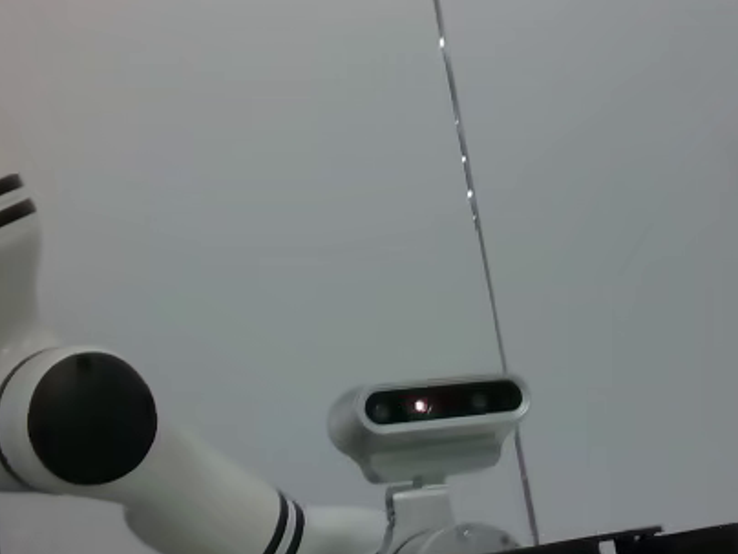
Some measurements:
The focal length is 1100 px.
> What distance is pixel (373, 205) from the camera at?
90.2 cm
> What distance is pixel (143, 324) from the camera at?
89.0 cm
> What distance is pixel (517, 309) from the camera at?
89.4 cm
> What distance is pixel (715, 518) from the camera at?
87.6 cm
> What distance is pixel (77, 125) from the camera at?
90.3 cm
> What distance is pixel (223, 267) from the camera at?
89.6 cm
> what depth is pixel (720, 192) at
90.7 cm
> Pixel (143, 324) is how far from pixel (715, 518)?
48.1 cm
